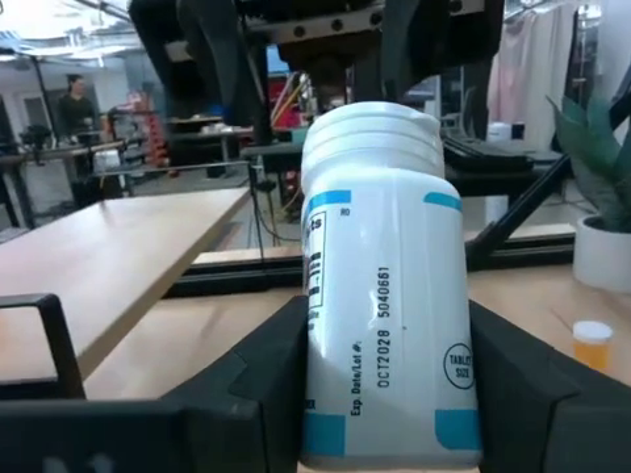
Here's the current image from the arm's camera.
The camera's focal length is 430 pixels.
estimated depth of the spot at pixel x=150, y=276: 28 centimetres
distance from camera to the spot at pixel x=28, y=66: 395 centimetres
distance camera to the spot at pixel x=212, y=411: 5 centimetres
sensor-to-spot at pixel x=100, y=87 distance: 418 centimetres
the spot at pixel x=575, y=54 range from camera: 359 centimetres
